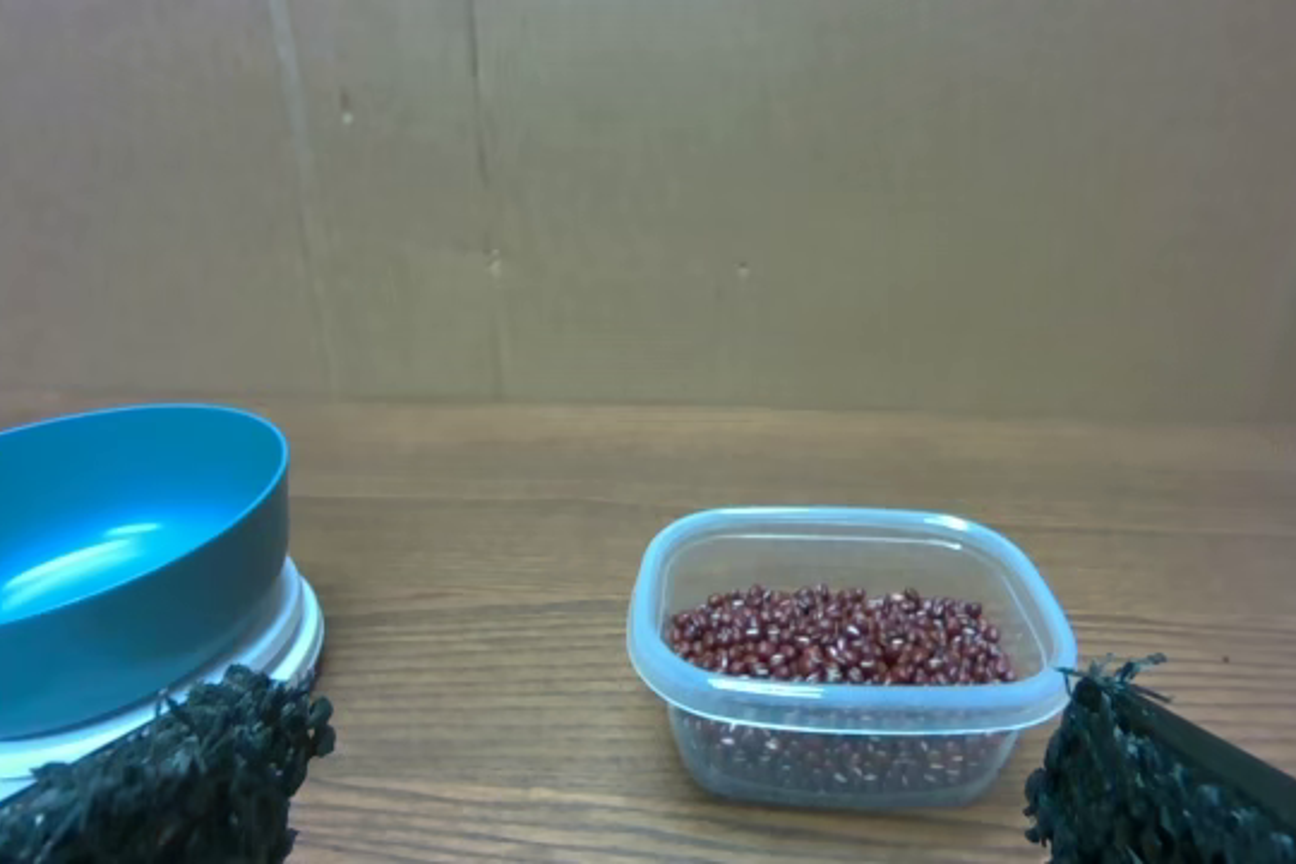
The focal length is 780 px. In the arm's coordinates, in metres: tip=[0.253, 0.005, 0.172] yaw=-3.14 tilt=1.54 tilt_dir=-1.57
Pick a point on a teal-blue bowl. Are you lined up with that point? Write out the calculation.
Teal-blue bowl: at (104, 512)
Going straight down, the gripper lands: below the picture
Gap right in the picture: about -0.281 m
Gap up in the picture: about 0.243 m
Picture right, in the arm's axes = (cos(yaw), sin(yaw)) = (cos(-3.14), sin(-3.14)) = (-1.000, -0.002)
Picture up, in the arm's axes = (-sin(yaw), cos(yaw)) = (0.002, -1.000)
Move = gap right * picture right + gap up * picture up = -0.281 * (-1.000, -0.002) + 0.243 * (0.002, -1.000) = (0.281, -0.242) m
Target = tip + move = (0.253, 0.005) + (0.281, -0.242) = (0.534, -0.237) m
Distance to move = sqrt(0.281^2 + (-0.242)^2) = 0.371 m
Lined up (within 0.02 m)? 0.371 >= 0.02, so no
